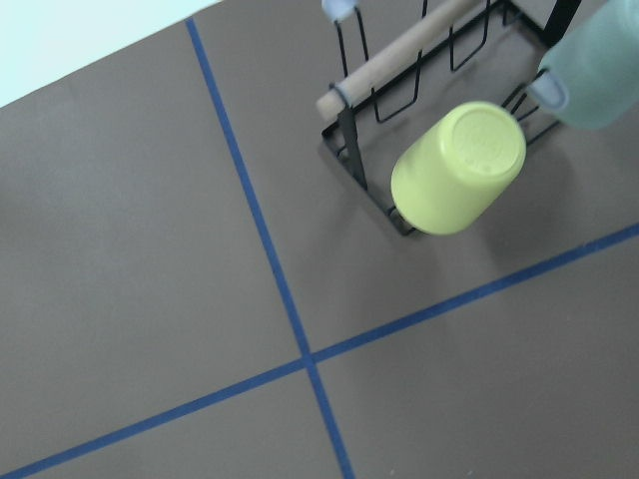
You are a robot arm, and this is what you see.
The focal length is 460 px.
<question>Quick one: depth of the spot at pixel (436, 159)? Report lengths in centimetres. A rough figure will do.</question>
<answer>29</answer>
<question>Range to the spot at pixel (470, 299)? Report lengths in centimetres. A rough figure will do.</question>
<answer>42</answer>
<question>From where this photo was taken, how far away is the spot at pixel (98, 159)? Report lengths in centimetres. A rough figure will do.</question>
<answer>51</answer>
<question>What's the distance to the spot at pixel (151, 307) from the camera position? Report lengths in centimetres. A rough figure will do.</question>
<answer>47</answer>
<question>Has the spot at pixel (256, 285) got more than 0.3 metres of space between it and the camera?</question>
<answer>Yep</answer>
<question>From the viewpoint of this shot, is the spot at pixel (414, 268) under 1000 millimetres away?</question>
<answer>Yep</answer>
